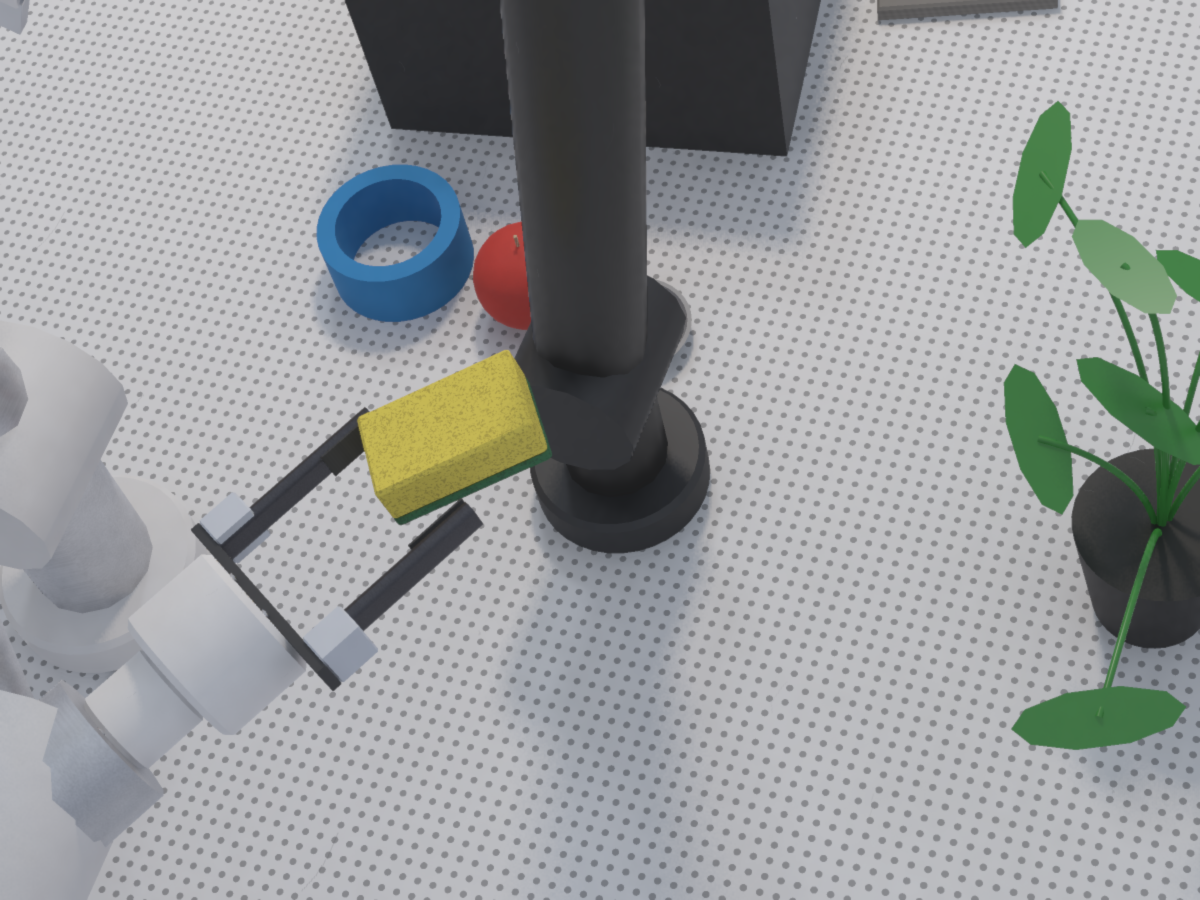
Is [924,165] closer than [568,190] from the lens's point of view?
No

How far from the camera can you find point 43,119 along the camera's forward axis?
161.2cm

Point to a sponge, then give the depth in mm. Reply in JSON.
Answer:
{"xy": [453, 438], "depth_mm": 1059}

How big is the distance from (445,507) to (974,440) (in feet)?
1.139

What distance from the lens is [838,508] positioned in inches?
52.06

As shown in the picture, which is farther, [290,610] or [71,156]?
[71,156]

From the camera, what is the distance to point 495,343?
1432mm

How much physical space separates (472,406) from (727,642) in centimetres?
29.7

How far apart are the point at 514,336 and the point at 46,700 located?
1.649 ft

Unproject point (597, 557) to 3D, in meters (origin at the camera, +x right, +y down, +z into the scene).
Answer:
(-0.002, 0.069, 1.331)

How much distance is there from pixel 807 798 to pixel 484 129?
57.5cm

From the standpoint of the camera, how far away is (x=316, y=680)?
1315mm

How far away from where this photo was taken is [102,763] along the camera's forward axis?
100.6cm

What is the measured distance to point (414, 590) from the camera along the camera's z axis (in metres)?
1.339

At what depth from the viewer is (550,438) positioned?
1.240 m

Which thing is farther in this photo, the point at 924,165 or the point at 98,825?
the point at 924,165

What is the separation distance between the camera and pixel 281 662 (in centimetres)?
103.1

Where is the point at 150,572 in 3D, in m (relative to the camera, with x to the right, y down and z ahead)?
(-0.289, 0.079, 1.335)
